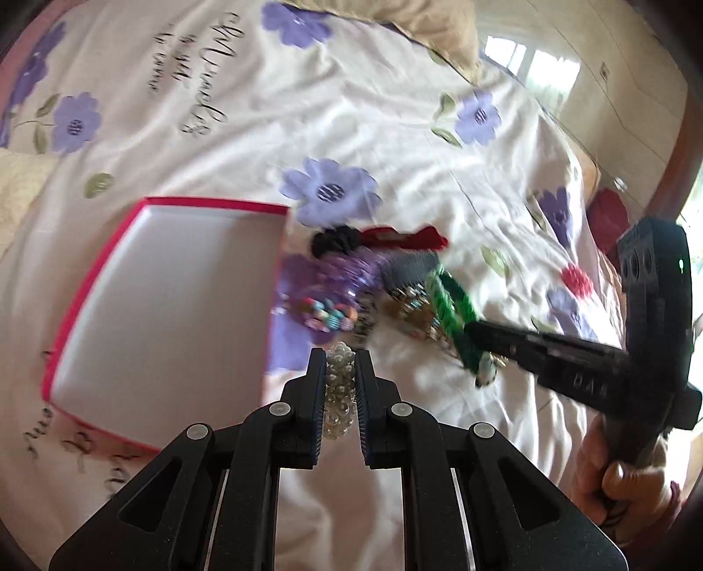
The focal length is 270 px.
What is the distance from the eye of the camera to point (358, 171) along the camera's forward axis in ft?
1.456

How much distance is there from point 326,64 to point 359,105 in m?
0.112

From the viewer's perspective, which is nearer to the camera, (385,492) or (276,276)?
(385,492)

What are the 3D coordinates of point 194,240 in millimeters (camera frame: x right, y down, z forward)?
(-172, -59, 288)

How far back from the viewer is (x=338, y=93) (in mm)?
420

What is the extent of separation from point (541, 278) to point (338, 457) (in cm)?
47.1

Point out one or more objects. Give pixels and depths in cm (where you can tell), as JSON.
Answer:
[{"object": "green bracelet", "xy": [453, 308]}, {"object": "open red box", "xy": [167, 303], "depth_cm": 23.1}, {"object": "pearl bead bracelet", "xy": [338, 391]}]

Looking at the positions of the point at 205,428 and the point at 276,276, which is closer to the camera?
the point at 205,428

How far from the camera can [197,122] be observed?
14.25 inches

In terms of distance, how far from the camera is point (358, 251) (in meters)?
0.307

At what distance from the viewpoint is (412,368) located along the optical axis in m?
0.250

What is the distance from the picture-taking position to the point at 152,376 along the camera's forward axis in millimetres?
182

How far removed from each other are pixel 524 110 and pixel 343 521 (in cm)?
97.1

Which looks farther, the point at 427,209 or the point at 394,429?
the point at 427,209

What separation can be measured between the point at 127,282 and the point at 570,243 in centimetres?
98.7

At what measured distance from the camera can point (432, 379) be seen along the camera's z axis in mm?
240

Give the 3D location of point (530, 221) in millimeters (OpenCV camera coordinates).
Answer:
(512, -185, 581)

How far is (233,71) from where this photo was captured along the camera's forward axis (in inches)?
12.89
